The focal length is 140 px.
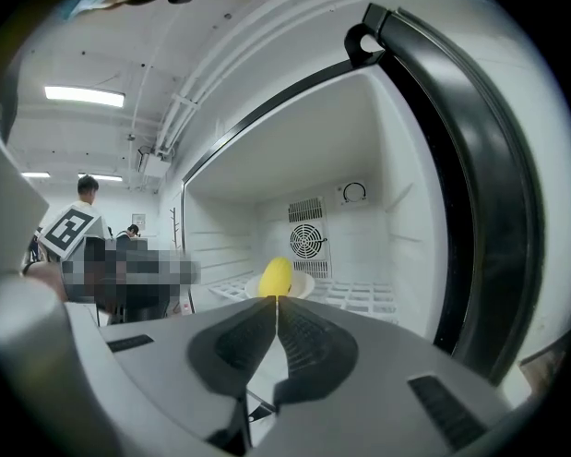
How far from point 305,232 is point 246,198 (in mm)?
184

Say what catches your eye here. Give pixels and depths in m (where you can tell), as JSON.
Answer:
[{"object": "small white plate", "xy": [303, 285]}, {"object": "fan grille", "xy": [307, 239], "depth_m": 0.317}, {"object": "corn", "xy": [278, 275]}]

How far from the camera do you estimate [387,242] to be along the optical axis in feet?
0.745

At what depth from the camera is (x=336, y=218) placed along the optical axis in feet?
0.965

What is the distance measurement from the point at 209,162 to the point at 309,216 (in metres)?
0.236

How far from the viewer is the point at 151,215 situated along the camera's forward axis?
10.179 ft

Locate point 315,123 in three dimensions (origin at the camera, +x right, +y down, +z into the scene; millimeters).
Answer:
(36, -121, 138)

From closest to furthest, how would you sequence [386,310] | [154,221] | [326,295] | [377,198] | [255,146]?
[386,310], [255,146], [326,295], [377,198], [154,221]

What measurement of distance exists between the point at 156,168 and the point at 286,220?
3586 mm

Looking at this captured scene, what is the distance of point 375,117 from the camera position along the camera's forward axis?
110 millimetres

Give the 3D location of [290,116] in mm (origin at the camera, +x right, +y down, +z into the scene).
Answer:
(6, -122, 129)

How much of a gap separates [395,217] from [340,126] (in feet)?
0.425

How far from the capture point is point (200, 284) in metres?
0.271

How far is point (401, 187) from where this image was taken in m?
0.105

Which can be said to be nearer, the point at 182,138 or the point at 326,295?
the point at 326,295

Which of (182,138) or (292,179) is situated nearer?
(292,179)

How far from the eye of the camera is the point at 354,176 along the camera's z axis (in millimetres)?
267

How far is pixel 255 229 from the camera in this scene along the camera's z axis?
1.383 ft
